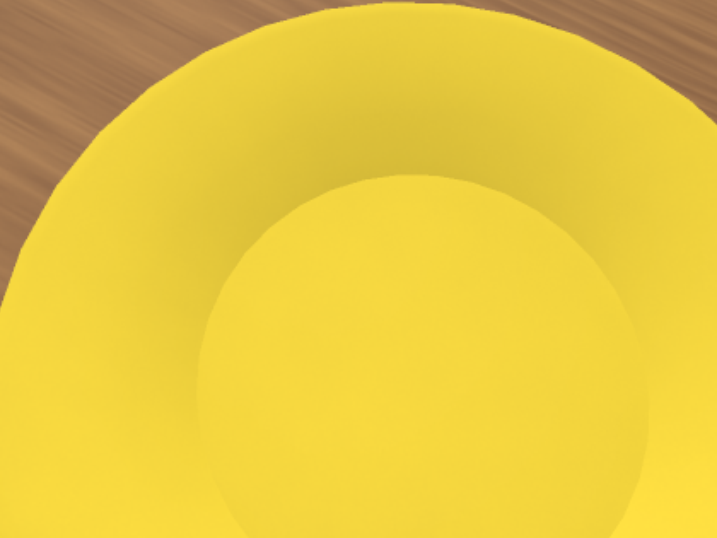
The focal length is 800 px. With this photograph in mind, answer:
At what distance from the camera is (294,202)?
168mm

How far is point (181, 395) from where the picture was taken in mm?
152

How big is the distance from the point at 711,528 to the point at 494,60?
0.100 m

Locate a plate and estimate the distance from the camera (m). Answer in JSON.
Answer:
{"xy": [410, 356], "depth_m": 0.159}

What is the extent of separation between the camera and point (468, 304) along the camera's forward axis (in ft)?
0.534

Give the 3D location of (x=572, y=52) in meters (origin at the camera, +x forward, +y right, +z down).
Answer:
(0.169, 0.045, -0.046)

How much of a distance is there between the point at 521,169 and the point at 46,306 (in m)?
0.099

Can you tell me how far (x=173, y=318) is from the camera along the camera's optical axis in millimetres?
155

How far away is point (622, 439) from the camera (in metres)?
0.156

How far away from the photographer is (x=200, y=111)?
162 millimetres

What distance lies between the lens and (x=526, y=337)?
6.35 inches

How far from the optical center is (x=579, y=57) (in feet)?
0.554

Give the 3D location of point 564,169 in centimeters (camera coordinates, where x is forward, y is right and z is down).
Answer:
(16.9, 4.3, -2.1)
